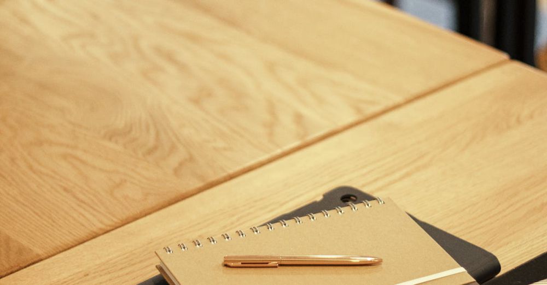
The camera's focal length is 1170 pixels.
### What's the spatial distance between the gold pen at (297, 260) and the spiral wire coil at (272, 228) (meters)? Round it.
Between the gold pen at (297, 260) and the spiral wire coil at (272, 228), the distance is 0.05m.

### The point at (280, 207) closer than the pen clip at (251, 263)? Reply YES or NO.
NO

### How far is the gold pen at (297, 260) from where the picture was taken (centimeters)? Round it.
Relative to the camera, the gold pen at (297, 260) sits at a depth of 98cm.

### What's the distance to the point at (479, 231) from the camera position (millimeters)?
From where the picture was taken, the point at (479, 231) is about 1114mm away.

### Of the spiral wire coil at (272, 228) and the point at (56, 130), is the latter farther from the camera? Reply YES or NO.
YES

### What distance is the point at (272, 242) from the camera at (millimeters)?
The range from the camera to the point at (272, 242) is 1011mm.

